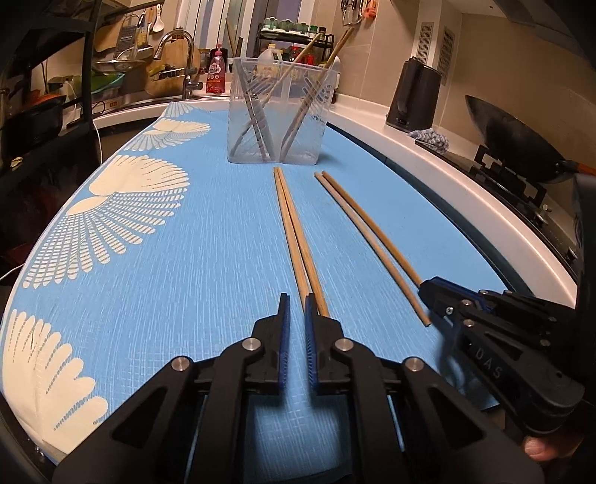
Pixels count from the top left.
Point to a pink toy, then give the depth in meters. I don't see a pink toy.
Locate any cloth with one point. <431, 139>
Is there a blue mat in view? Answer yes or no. Yes
